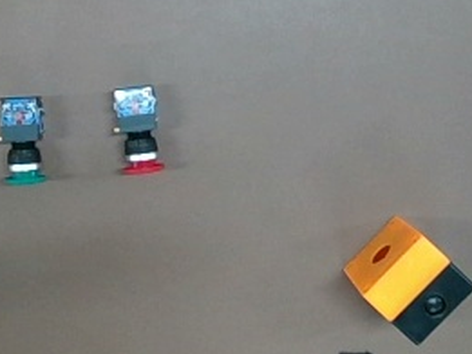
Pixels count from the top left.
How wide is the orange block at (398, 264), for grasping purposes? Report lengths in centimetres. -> 7.1 centimetres
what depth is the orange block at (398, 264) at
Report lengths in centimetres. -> 58.0 centimetres
